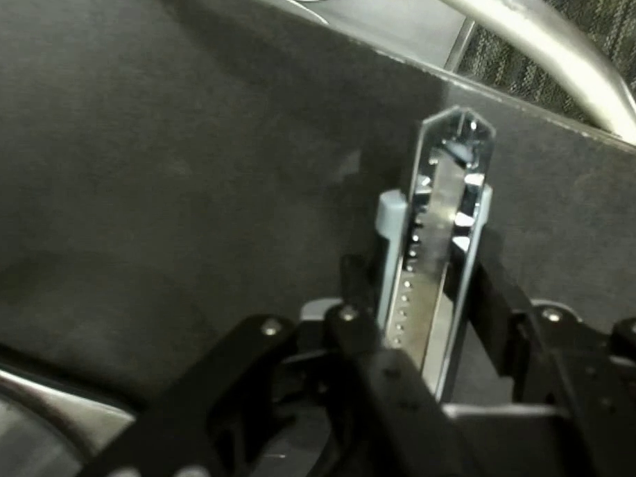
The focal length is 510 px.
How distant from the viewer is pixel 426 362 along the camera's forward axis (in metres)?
0.170

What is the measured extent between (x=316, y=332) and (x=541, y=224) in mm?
118

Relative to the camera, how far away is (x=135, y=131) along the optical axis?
184 millimetres

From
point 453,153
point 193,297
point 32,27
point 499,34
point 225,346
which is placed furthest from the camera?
point 499,34

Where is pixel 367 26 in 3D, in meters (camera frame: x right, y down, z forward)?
(0.099, -0.418, 0.997)

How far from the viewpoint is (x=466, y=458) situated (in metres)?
0.073

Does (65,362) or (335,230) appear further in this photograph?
(65,362)

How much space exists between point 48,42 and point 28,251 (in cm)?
8.1

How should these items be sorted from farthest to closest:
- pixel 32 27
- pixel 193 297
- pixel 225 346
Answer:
pixel 193 297 > pixel 32 27 > pixel 225 346

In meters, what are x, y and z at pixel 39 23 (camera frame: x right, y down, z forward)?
(-0.092, -0.071, 0.170)

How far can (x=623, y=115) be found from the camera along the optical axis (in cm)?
25.9

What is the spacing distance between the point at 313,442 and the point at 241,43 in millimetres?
173

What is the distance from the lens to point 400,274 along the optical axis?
0.160m

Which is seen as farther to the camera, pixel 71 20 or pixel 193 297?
pixel 193 297

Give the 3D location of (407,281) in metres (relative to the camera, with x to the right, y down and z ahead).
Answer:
(0.029, 0.014, 0.161)

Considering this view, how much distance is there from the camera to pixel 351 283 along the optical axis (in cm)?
14.5

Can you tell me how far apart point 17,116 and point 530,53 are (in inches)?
9.01

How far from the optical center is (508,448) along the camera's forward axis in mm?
85

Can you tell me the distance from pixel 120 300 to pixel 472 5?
21.0cm

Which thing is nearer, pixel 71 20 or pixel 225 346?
pixel 225 346

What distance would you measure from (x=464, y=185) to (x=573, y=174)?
0.065 metres

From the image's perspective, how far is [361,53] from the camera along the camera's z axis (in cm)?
17.2

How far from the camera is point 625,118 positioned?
26.0 cm
